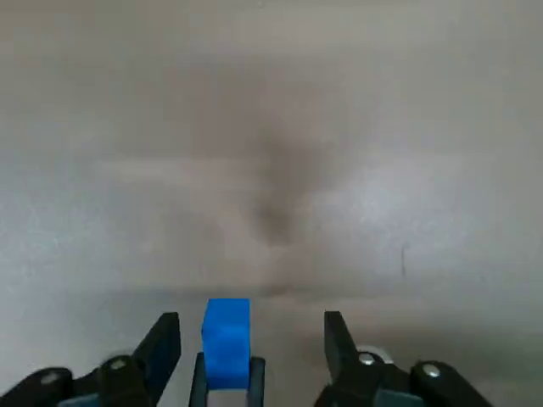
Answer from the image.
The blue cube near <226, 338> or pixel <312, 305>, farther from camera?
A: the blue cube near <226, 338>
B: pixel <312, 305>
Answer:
B
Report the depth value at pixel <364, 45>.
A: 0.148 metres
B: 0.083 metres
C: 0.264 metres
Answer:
A
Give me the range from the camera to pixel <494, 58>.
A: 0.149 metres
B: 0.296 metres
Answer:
A
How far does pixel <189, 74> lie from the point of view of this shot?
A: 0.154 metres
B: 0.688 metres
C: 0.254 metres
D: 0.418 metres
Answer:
A
